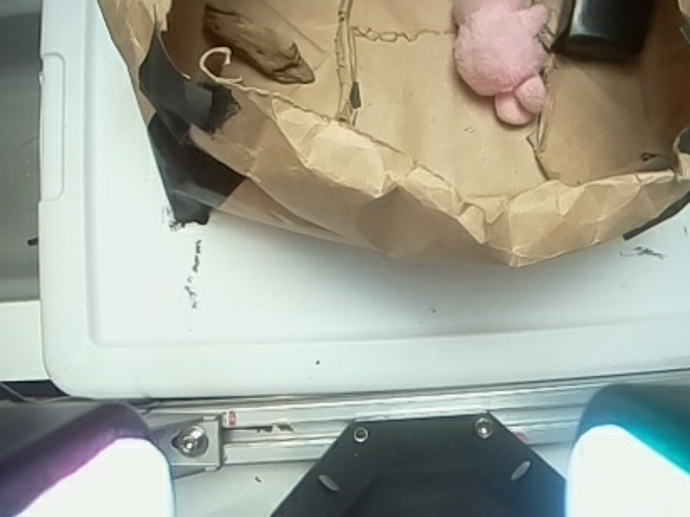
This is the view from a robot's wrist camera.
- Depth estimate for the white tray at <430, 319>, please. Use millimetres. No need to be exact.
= 288
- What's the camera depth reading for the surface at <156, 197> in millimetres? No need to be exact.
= 299
